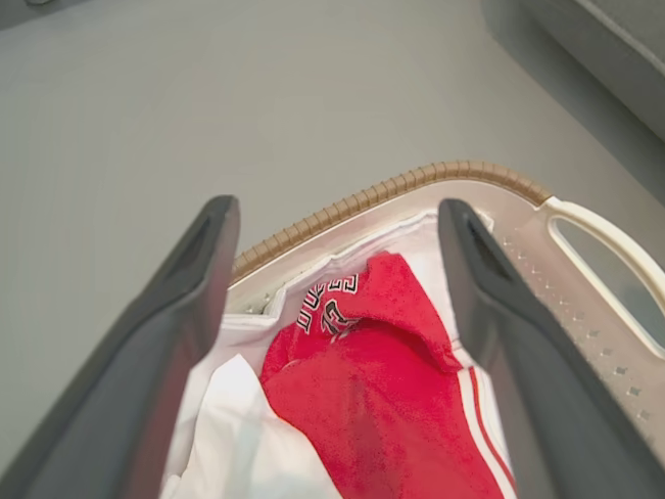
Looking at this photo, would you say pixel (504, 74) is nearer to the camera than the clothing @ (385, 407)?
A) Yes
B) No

B

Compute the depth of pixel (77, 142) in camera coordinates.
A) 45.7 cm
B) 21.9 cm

A

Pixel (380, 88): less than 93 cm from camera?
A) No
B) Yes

B

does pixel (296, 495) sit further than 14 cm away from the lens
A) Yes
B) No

A

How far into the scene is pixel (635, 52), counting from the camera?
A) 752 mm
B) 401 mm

B

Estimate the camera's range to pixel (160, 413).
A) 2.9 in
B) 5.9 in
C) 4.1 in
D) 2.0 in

A

